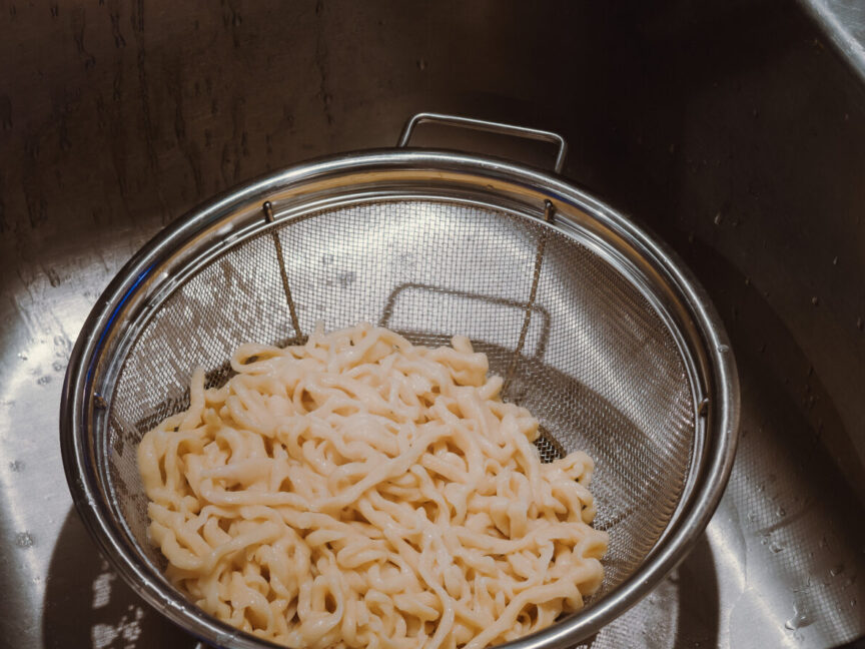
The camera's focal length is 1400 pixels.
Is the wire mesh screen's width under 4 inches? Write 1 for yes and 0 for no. 0
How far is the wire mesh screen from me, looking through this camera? 23 inches
